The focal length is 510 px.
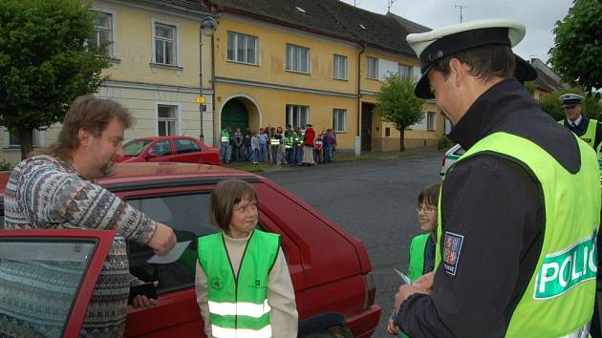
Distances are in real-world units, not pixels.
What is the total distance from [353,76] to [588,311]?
28.9 m

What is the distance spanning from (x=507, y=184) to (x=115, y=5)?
761 inches

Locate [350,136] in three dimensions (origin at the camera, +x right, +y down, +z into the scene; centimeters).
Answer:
(289, -194, 2995)

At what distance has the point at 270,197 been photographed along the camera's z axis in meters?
2.69

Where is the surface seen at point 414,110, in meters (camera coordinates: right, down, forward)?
(6.22, -3.23, 27.98)

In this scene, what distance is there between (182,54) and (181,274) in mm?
19402

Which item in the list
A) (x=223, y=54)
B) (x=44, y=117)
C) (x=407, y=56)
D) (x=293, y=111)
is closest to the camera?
(x=44, y=117)

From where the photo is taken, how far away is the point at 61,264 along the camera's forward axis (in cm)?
165

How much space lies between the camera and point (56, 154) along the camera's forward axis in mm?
2018

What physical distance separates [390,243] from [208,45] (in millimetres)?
16572

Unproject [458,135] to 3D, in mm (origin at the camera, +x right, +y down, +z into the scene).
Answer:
(465, -100, 1507)

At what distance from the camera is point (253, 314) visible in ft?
7.52

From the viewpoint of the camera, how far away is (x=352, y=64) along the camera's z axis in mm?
29594

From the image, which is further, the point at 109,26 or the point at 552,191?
the point at 109,26

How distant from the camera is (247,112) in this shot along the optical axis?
24547 mm

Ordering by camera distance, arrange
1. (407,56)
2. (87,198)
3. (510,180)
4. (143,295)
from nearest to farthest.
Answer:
(510,180) → (87,198) → (143,295) → (407,56)

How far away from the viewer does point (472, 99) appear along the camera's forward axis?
1.44 meters

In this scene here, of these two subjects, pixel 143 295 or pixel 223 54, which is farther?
pixel 223 54

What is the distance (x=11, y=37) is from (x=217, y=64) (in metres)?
9.95

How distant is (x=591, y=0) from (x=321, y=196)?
641 cm

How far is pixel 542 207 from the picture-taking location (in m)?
1.21

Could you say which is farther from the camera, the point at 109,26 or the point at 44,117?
the point at 109,26

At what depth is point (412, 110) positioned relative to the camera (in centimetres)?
2788
